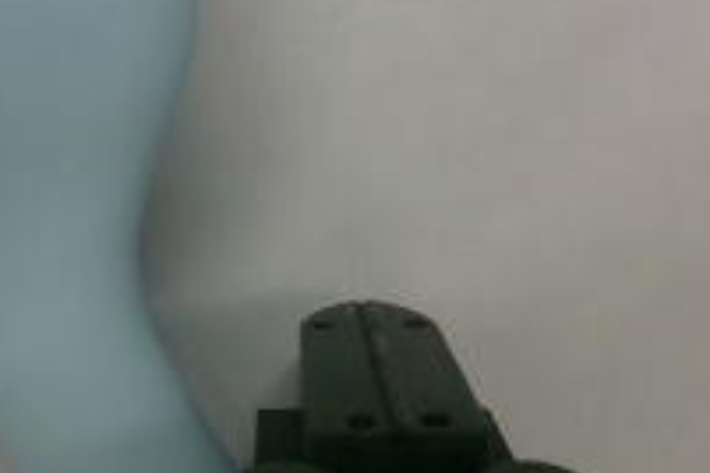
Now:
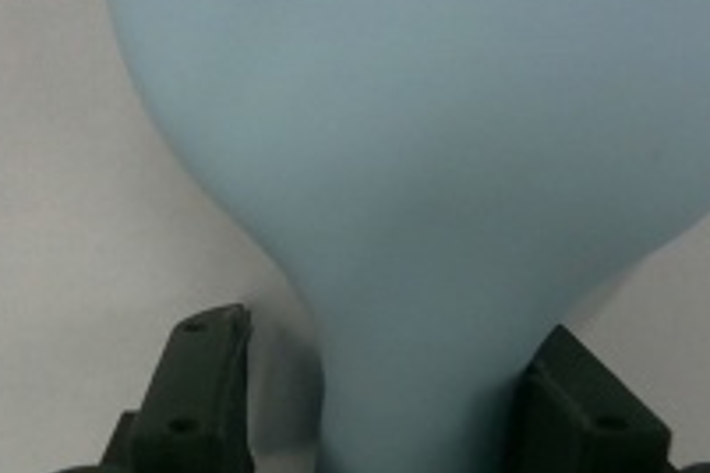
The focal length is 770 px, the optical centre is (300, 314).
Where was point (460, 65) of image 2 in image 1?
out of view
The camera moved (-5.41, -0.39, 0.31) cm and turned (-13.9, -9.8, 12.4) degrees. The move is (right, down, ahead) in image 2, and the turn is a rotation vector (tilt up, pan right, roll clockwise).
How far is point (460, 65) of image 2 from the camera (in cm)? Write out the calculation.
Match in image 1: out of view, so can't triangulate
Depth ≈ 6.4 cm
